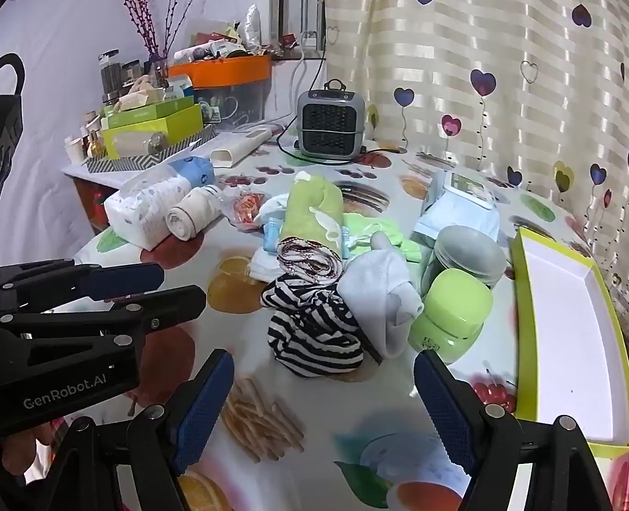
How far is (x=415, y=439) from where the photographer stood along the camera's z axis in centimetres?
15.2

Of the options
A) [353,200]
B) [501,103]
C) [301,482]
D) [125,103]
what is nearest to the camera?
[301,482]

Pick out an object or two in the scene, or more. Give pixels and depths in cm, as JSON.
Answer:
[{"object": "green-lidded jar", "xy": [451, 311], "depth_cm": 16.7}, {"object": "black-and-white striped cloth", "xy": [314, 330], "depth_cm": 19.0}, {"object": "rolled cream towel", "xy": [190, 214], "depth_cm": 29.5}, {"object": "grey container", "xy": [469, 252], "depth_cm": 21.7}, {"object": "rolled green towel", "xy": [314, 215], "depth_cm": 22.4}, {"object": "white cloth", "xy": [382, 288], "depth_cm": 19.0}]

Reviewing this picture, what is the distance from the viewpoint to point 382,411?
170 mm

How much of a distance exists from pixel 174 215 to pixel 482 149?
0.65 m

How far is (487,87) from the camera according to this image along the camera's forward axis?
467mm

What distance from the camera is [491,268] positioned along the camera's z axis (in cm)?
20.1

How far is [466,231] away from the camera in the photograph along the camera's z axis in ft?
0.78

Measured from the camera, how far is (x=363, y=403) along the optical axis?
17.6 centimetres

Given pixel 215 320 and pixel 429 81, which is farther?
pixel 429 81

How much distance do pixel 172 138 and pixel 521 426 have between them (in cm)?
70.2

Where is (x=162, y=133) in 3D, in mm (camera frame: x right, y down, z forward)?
(-327, -270, 502)

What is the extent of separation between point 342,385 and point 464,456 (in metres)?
0.14

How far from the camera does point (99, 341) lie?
72 millimetres

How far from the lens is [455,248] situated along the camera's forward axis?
0.22 m

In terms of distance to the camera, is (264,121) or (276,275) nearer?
(276,275)

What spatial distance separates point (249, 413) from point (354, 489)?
88 millimetres

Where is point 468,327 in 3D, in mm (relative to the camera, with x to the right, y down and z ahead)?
(102, 46, 162)
